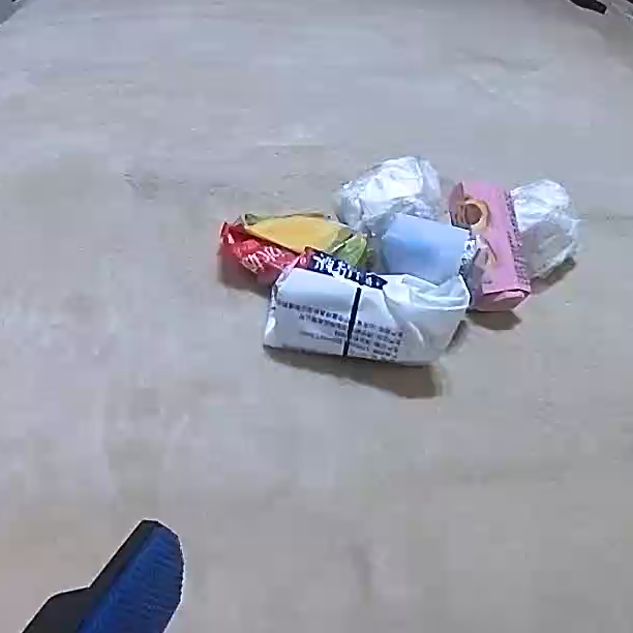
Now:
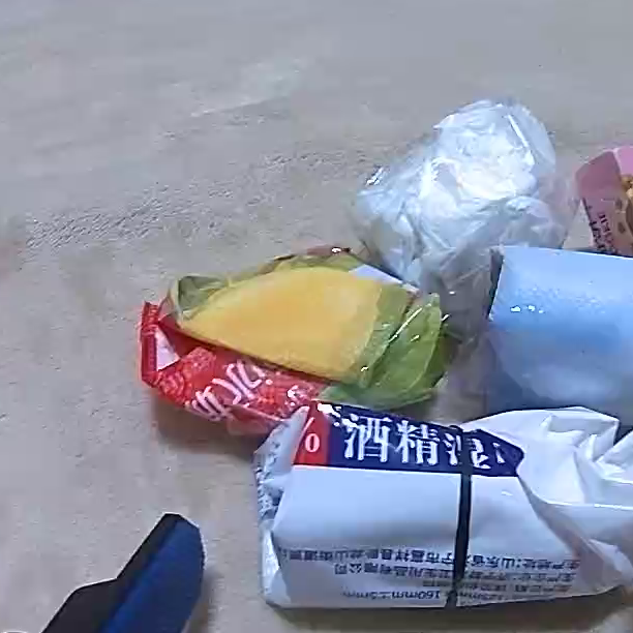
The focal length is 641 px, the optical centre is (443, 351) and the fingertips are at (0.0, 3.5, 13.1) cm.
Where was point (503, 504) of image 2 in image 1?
[373, 299]
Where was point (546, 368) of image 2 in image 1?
[404, 261]
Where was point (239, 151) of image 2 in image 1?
[278, 167]
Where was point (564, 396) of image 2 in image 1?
[410, 273]
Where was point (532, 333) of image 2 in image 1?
[400, 245]
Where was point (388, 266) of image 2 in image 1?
[346, 222]
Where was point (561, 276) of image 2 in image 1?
[417, 225]
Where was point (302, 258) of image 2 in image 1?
[306, 214]
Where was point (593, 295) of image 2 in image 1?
[429, 234]
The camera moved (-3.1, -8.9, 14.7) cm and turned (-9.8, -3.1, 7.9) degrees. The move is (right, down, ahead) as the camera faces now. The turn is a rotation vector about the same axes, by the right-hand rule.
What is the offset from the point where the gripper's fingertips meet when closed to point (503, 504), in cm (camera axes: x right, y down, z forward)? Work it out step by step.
Same point in image 1: (373, 299)
Lens distortion: small
Corrected for the turn = (373, 299) rotated by (9.8, 3.1, -7.9) degrees = (392, 195)
Parallax in y = 195 − 504 = -309 px
Pixels from centre = 195 − 351 = -156 px
Depth = (focal length × move down − pixels from centre × move ahead) / parallax = (641 × (-8.9) − (-156) × 14.7) / (-309) = (-5704.9 − (-2293.2)) / (-309) = -3411.7 / (-309) = 11.0 cm
Right of the camera = (x − centre x) × depth / focal length = (503 − 443) × 11.0 / 641 = 1.0 cm
Down from the camera = (y − centre y) × depth / focal length = (504 − 351) × 11.0 / 641 = 2.6 cm
Offset = (right, down, depth) − fingertips = (1.0, 2.6, 11.0) − (0.0, 3.5, 13.1) = (1.0, -0.9, -2.1) cm
Is that point where the fingertips would close? maybe
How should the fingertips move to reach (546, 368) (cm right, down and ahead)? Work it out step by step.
Same point in image 1: (404, 261)
Lens distortion: small
Corrected for the turn = (404, 261) rotated by (9.8, 3.1, -7.9) degrees = (418, 150)
Parallax in y = 150 − 368 = -218 px
Pixels from centre = 150 − 351 = -201 px
Depth = (focal length × move down − pixels from centre × move ahead) / parallax = (641 × (-8.9) − (-201) × 14.7) / (-218) = (-5704.9 − (-2954.7)) / (-218) = -2750.2 / (-218) = 12.6 cm
Right of the camera = (x − centre x) × depth / focal length = (546 − 443) × 12.6 / 641 = 2.0 cm
Down from the camera = (y − centre y) × depth / focal length = (368 − 351) × 12.6 / 641 = 0.3 cm
Offset = (right, down, depth) − fingertips = (2.0, 0.3, 12.6) − (0.0, 3.5, 13.1) = (2.0, -3.2, -0.5) cm
Is that point where the fingertips would close? no
